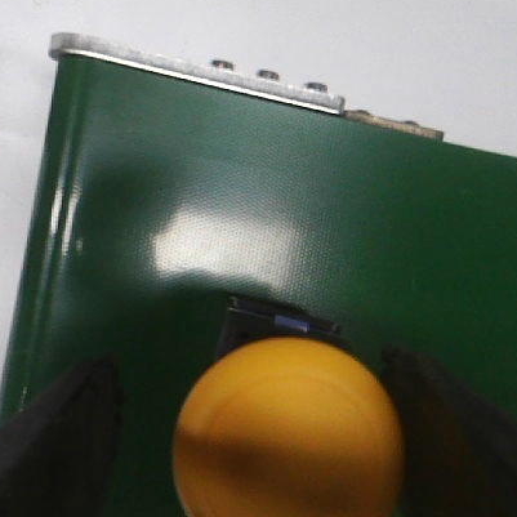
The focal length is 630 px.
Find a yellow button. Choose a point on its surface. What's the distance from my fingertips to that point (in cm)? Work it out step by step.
Where the fingertips would meet: at (246, 434), depth ≈ 11.6 cm
Yellow button: at (289, 437), depth ≈ 10.4 cm
Ahead = object depth − fingertip depth = 10.4 − 11.6 = -1.2 cm
Right of the fingertips ≈ 0.7 cm
Down from the fingertips ≈ -0.3 cm
Distance = √(ahead² + right² + down²) = √((-1.2)² + 0.7² + (-0.3)²) = 1.4 cm
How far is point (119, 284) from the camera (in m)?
0.18
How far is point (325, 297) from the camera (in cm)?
18.9
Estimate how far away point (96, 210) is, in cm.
17.5
